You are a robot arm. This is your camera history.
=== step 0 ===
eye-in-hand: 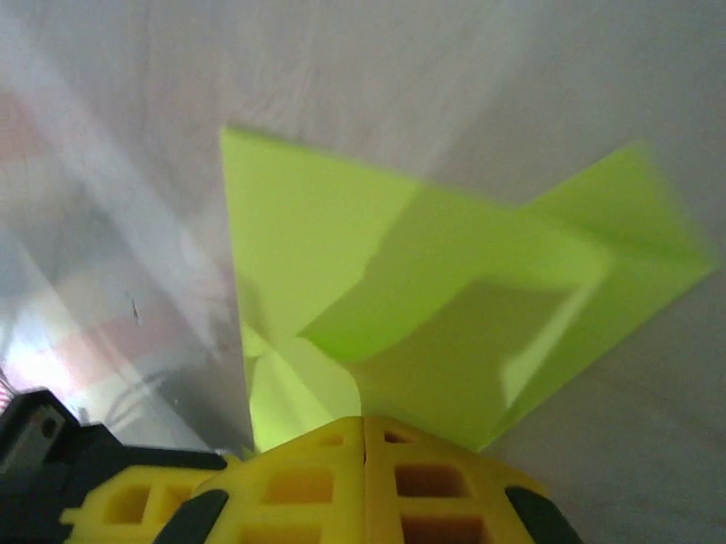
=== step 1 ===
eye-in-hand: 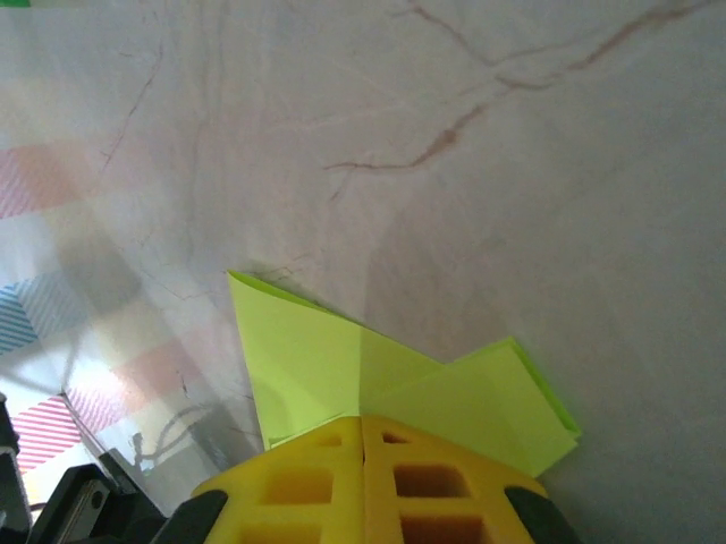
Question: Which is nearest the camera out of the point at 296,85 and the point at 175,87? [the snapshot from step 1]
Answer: The point at 296,85.

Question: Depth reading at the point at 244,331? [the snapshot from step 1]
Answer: About 113 mm.

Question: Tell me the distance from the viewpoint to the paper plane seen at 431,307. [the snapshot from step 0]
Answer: About 70 mm.

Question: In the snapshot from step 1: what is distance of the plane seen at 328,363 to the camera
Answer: About 93 mm.

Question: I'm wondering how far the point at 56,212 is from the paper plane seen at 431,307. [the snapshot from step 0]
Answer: About 167 mm.

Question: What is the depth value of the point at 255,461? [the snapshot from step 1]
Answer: About 72 mm.

